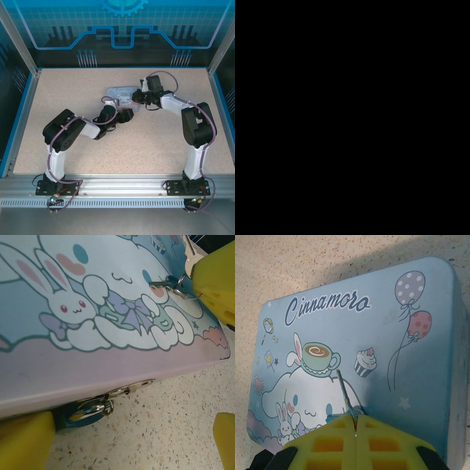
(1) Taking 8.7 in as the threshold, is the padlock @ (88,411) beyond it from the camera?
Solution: No.
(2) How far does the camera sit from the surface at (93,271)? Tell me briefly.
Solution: That's 2.4 in.
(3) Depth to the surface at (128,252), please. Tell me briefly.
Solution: I'd estimate 3.1 in.
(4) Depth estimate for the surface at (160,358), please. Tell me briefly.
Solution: Depth: 2.6 in.
